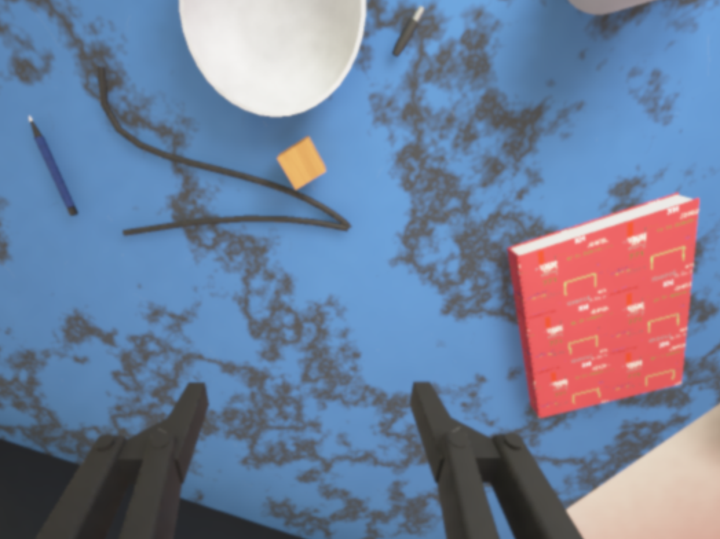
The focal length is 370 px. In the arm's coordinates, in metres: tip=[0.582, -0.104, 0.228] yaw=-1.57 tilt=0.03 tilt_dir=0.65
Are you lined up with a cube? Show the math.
Cube: at (302, 162)
Going straight down, the gripper lands at: (313, 199)
Offset right in the image ≈ -0.010 m
Offset up in the image ≈ 0.040 m
Image right, in the arm's axes = (cos(yaw), sin(yaw)) = (cos(-1.57), sin(-1.57)) = (0.001, -1.000)
Image up, in the arm's axes = (-sin(yaw), cos(yaw)) = (1.000, 0.001)
Move = offset right * image right + offset up * image up = -0.010 * (0.001, -1.000) + 0.040 * (1.000, 0.001) = (0.040, 0.010) m
Target = tip + move = (0.582, -0.104) + (0.040, 0.010) = (0.622, -0.094) m
Distance to move = sqrt(0.040^2 + 0.010^2) = 0.041 m
Lined up (within 0.02 m)? 0.041 >= 0.02, so no
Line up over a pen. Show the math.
Pen: at (54, 169)
Going straight down, the gripper lands at: (313, 199)
Offset right in the image ≈ -0.254 m
Offset up in the image ≈ 0.028 m
Image right, in the arm's axes = (cos(yaw), sin(yaw)) = (cos(-1.57), sin(-1.57)) = (0.001, -1.000)
Image up, in the arm's axes = (-sin(yaw), cos(yaw)) = (1.000, 0.001)
Move = offset right * image right + offset up * image up = -0.254 * (0.001, -1.000) + 0.028 * (1.000, 0.001) = (0.028, 0.254) m
Target = tip + move = (0.582, -0.104) + (0.028, 0.254) = (0.610, 0.150) m
Distance to move = sqrt(0.028^2 + 0.254^2) = 0.256 m
Lined up before the move (within 0.02 m)? 0.256 >= 0.02, so no
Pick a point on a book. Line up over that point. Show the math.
Book: at (606, 304)
Going straight down, the gripper lands at: (313, 199)
Offset right in the image ≈ 0.322 m
Offset up in the image ≈ -0.108 m
Image right, in the arm's axes = (cos(yaw), sin(yaw)) = (cos(-1.57), sin(-1.57)) = (0.001, -1.000)
Image up, in the arm's axes = (-sin(yaw), cos(yaw)) = (1.000, 0.001)
Move = offset right * image right + offset up * image up = 0.322 * (0.001, -1.000) + (-0.108) * (1.000, 0.001) = (-0.108, -0.322) m
Target = tip + move = (0.582, -0.104) + (-0.108, -0.322) = (0.474, -0.426) m
Distance to move = sqrt((-0.108)^2 + (-0.322)^2) = 0.340 m
Lined up before the move (within 0.02 m)? 0.340 >= 0.02, so no
